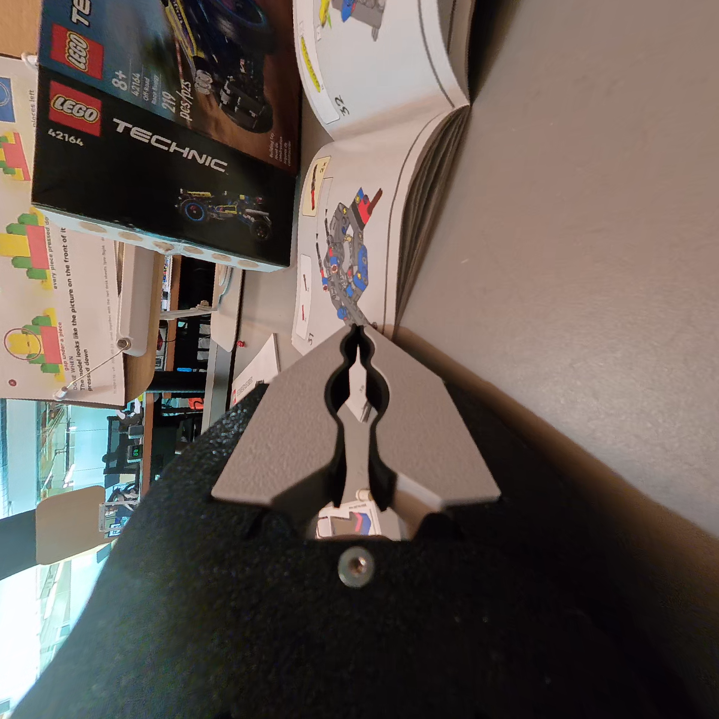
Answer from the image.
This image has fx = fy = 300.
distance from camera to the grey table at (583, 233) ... 80 mm
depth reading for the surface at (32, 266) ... 266 mm
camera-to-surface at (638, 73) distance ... 72 mm
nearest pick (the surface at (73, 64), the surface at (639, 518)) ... the surface at (639, 518)
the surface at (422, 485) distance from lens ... 66 mm
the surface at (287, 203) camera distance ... 228 mm
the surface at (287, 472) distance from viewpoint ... 69 mm
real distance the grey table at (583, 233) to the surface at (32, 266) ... 396 mm
